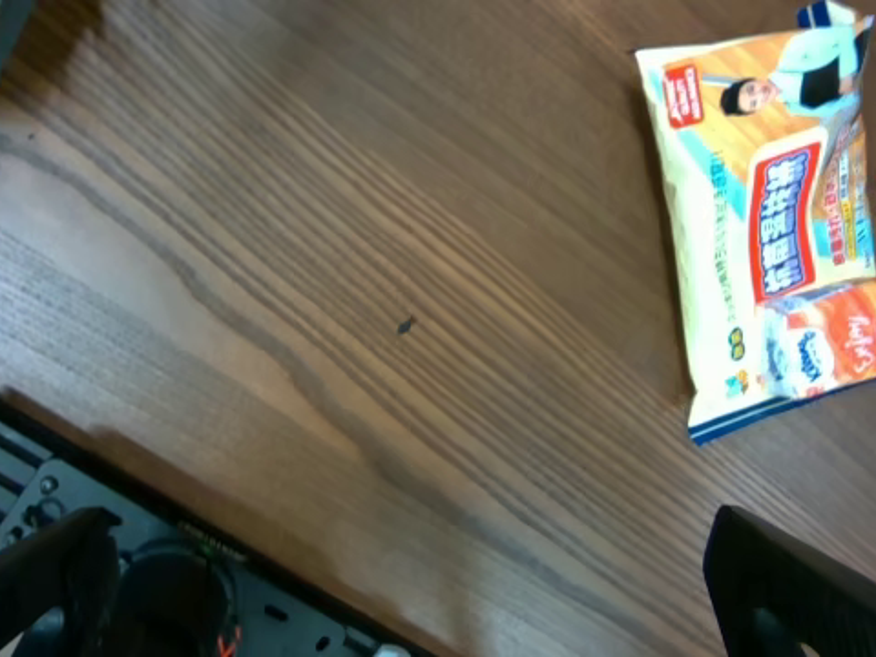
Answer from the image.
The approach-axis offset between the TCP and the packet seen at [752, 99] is 23.8 cm.
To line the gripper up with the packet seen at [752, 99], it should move 16.7 cm right and 4.7 cm up.
